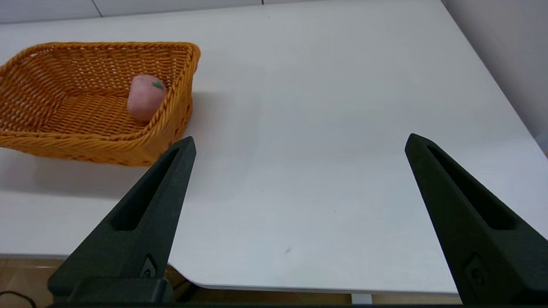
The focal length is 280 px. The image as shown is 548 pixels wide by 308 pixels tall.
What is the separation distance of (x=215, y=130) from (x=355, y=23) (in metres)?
0.385

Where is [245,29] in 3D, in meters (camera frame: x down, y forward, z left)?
(-0.261, 0.531, 0.012)

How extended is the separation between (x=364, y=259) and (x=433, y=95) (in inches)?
11.55

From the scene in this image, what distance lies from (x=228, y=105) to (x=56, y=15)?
0.519 metres

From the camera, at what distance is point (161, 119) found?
0.298 m

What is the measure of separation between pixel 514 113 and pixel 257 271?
1.385ft

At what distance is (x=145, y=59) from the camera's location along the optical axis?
37.4cm

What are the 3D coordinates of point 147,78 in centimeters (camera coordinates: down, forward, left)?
(-11.6, 36.9, 14.1)

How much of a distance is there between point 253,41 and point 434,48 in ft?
1.077

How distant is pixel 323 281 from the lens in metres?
0.251

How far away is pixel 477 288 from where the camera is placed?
77 millimetres

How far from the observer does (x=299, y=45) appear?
1.614 ft

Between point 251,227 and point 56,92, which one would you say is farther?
point 56,92

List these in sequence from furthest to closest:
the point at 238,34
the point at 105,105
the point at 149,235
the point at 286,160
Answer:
the point at 238,34
the point at 105,105
the point at 286,160
the point at 149,235

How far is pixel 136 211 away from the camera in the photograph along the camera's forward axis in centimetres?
8.9

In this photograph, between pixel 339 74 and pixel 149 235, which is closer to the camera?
pixel 149 235

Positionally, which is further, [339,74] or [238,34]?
[238,34]

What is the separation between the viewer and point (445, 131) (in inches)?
14.13

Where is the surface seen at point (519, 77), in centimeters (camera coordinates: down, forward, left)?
(-12.8, 39.2, -39.9)

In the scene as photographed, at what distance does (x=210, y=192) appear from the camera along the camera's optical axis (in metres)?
0.311

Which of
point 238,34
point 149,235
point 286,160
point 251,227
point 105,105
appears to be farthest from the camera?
point 238,34

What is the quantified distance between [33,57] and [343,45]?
49.3cm

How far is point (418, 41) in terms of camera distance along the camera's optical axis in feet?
1.611
